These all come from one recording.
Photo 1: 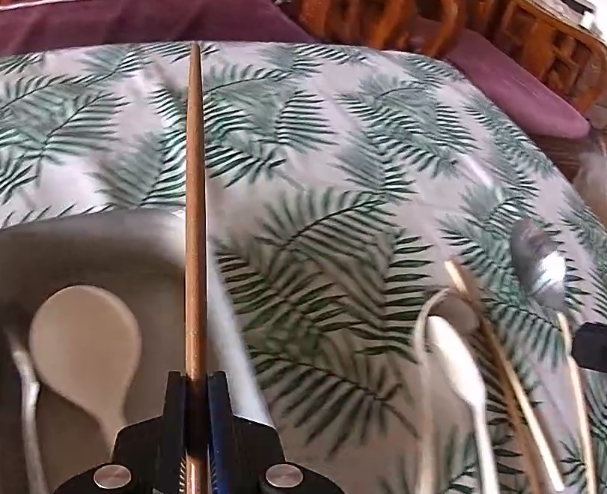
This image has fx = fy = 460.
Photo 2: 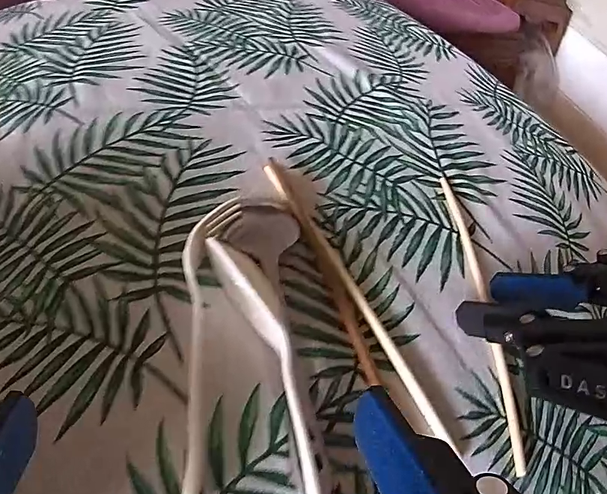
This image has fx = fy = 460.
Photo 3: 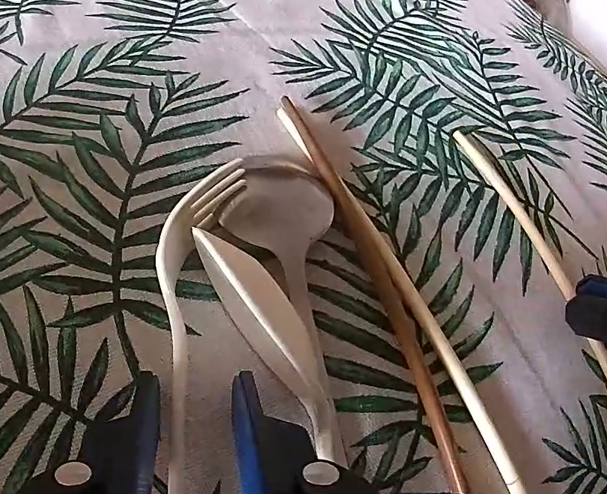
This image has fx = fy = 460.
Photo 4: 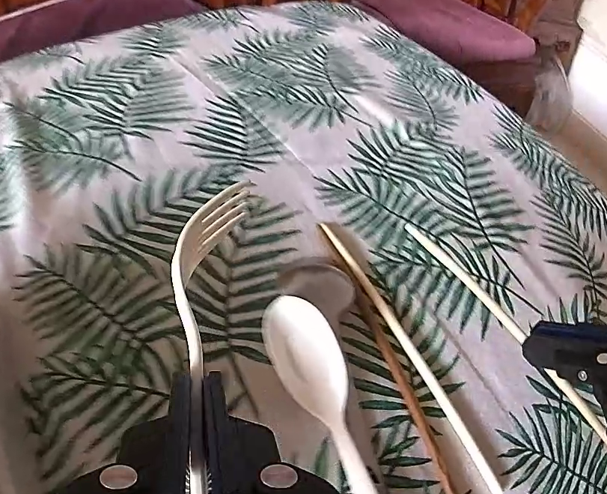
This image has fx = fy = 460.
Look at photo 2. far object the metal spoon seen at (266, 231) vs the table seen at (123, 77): The table.
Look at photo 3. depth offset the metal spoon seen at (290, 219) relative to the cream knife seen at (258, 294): 3.1 cm.
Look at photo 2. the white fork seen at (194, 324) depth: 20.3 cm.
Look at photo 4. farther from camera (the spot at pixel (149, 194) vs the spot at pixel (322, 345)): The spot at pixel (149, 194).
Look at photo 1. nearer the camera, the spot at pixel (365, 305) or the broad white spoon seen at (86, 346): The broad white spoon seen at (86, 346).
